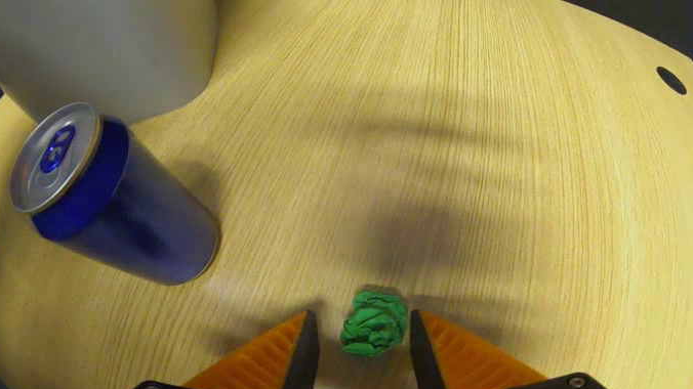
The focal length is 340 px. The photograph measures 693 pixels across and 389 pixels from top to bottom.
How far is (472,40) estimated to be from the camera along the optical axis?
0.870ft

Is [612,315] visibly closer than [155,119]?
Yes

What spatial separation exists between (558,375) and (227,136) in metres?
0.276

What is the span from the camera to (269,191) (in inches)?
7.79

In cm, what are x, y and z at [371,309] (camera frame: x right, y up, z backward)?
(1.1, -6.0, -14.2)

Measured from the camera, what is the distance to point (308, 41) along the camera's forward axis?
10.72 inches

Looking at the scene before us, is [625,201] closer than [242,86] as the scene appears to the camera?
Yes

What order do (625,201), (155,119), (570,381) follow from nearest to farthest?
1. (570,381)
2. (625,201)
3. (155,119)

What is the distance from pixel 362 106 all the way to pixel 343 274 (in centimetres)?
13.2

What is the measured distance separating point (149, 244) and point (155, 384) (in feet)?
0.235

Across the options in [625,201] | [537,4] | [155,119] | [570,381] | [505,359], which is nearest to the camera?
[570,381]

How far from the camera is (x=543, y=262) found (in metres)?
0.164

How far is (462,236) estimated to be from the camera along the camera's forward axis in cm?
17.7

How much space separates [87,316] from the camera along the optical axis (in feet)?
0.517

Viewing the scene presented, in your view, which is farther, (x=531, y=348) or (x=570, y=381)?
(x=531, y=348)

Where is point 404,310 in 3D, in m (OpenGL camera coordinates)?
(0.028, -0.064, -0.150)

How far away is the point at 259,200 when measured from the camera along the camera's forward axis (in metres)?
0.195

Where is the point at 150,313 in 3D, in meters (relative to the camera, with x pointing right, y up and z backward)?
(-0.118, -0.083, -0.161)

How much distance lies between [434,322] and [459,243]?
0.061 metres

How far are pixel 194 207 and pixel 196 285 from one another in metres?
0.054

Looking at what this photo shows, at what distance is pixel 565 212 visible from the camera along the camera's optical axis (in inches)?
7.00

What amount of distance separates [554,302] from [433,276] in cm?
7.6

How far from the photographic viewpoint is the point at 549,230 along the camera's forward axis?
173 millimetres
